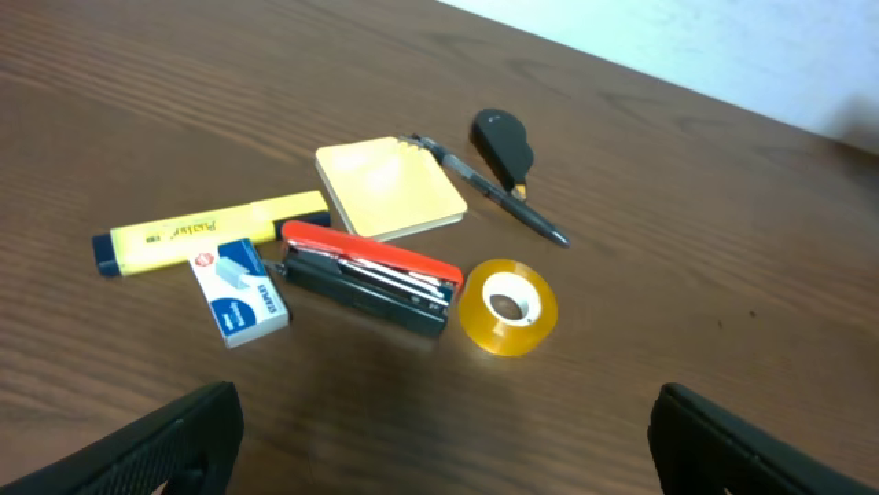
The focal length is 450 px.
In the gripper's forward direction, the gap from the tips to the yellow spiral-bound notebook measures 20.6 centimetres.
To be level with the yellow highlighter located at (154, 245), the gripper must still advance 13.0 centimetres.
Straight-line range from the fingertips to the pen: 24.3 centimetres.
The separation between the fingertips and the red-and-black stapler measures 15.1 centimetres.
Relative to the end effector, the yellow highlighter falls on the left.
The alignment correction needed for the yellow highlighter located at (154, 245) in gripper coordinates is 14.5 centimetres left and 2.5 centimetres down.
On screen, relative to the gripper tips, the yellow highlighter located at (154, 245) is higher.
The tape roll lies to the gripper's right.
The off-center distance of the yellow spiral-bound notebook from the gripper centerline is 3.1 centimetres left.
